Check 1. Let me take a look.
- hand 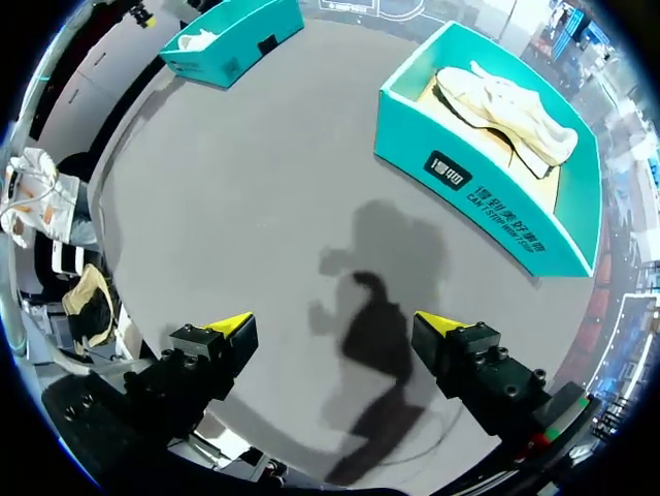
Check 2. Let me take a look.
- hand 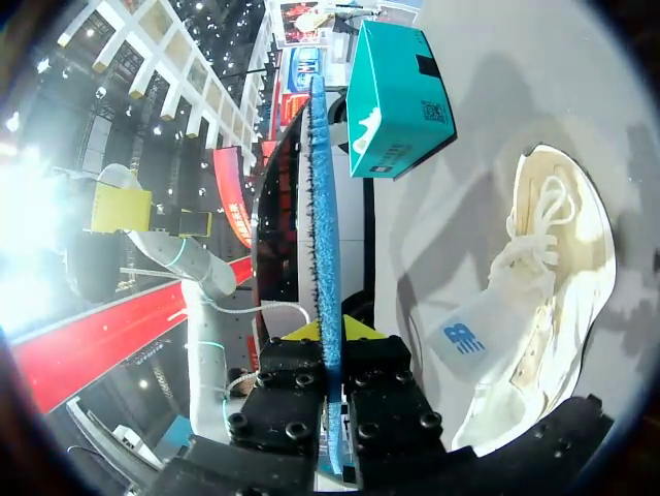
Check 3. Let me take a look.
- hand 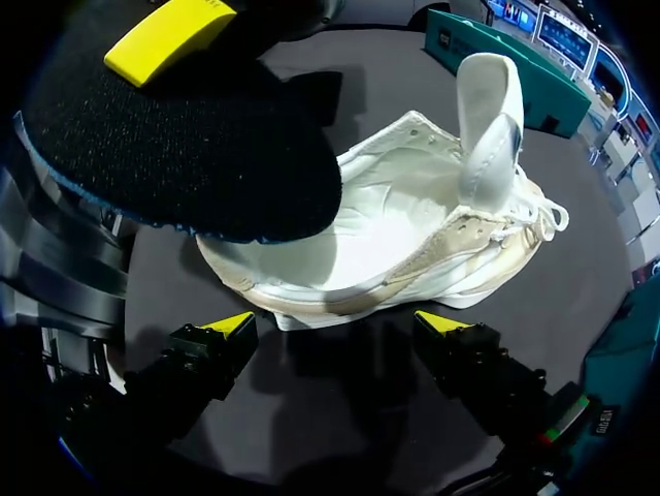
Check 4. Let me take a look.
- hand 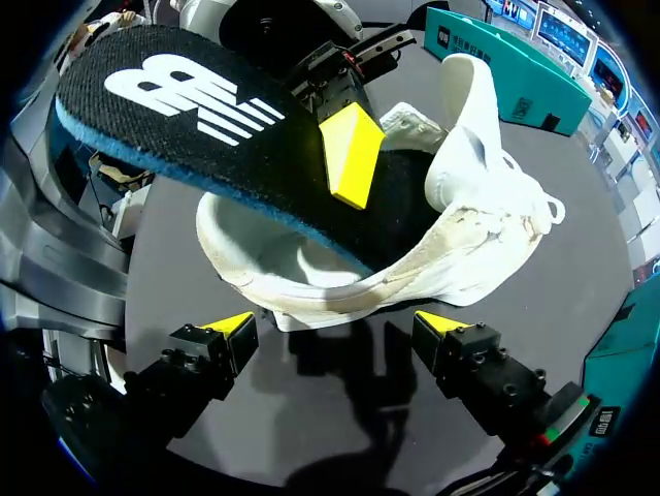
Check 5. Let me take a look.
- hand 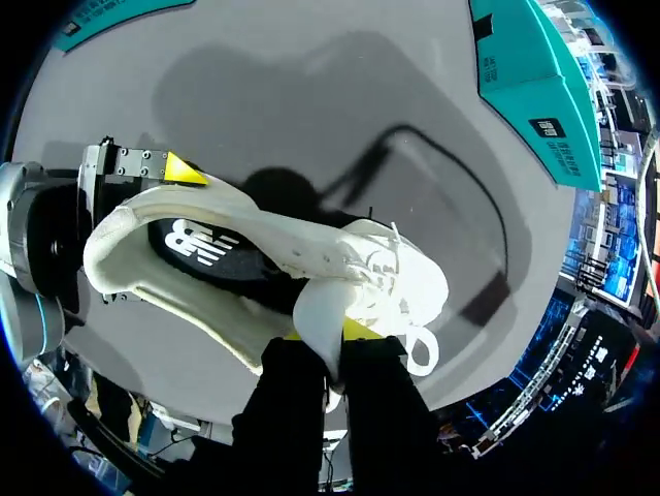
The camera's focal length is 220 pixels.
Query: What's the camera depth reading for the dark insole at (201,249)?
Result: approx. 143 millimeters
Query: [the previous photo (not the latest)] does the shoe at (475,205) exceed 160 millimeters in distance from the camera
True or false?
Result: false
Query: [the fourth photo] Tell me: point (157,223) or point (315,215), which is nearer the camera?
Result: point (315,215)
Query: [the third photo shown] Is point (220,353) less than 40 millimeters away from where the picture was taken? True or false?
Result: false
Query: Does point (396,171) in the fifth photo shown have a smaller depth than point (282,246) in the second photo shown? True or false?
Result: true
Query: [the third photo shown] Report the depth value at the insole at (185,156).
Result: approx. 42 millimeters
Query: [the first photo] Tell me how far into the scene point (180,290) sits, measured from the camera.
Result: approx. 335 millimeters
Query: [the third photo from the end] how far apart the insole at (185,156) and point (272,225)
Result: approx. 32 millimeters
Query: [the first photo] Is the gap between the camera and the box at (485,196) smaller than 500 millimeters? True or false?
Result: true
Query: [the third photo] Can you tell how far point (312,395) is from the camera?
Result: approx. 148 millimeters
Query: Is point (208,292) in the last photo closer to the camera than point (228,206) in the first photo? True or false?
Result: true
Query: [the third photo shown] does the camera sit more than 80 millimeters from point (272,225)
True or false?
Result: false
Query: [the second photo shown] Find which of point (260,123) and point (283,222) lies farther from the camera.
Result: point (260,123)
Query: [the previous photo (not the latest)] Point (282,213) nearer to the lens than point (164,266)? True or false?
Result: true
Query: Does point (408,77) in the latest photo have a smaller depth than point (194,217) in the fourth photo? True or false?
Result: true
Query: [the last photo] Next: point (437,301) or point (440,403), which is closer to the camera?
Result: point (437,301)
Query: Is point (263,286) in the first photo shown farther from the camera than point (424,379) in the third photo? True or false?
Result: true
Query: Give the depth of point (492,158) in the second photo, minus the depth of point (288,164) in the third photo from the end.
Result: 158 millimeters
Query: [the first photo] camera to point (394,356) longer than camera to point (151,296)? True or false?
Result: false
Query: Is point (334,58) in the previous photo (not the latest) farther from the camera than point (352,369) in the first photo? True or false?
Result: false
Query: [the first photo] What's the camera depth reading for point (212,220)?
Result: approx. 343 millimeters
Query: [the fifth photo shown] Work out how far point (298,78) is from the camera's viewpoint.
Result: approx. 164 millimeters
